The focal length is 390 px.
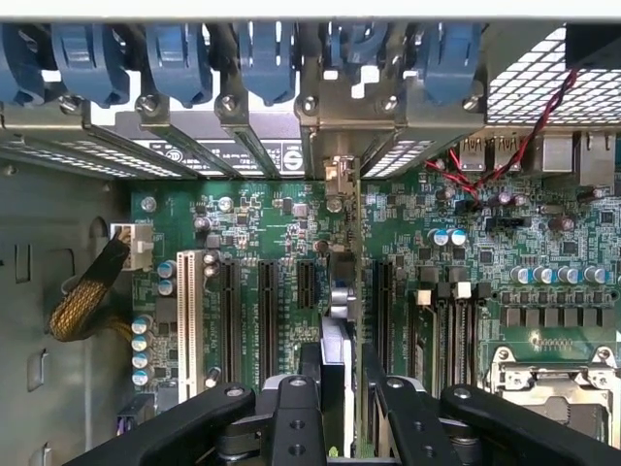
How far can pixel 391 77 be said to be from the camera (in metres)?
0.095

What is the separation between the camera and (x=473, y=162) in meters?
0.189

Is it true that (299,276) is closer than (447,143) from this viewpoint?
No

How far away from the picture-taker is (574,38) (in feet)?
0.249

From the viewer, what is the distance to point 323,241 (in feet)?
0.664

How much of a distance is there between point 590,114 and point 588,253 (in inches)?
3.47

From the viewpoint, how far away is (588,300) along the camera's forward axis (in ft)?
0.679

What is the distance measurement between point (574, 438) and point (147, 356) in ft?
0.608

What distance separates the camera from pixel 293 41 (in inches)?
3.26

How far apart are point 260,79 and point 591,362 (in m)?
0.232

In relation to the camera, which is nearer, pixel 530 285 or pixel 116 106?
pixel 116 106

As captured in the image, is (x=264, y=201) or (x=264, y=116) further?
(x=264, y=201)

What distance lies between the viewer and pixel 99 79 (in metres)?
0.083

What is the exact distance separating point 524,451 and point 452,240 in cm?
12.0

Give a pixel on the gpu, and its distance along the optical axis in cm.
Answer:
[340,301], 16.5 cm

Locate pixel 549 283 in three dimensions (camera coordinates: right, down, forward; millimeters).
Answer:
(130, 25, 206)

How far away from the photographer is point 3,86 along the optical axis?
8.5 cm

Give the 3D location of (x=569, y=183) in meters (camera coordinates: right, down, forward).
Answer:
(0.126, -0.026, 0.185)
